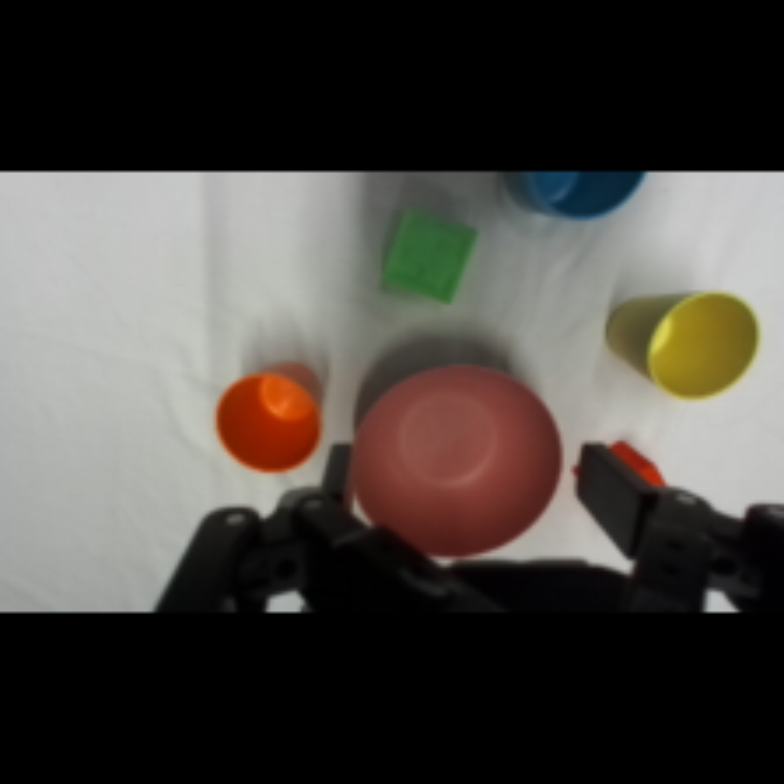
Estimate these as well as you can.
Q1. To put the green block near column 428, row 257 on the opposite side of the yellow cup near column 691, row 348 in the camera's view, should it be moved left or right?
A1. Right

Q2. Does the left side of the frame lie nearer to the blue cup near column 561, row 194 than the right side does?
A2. No

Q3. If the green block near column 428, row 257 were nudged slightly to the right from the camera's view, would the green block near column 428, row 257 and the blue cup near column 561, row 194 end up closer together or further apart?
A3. Closer together

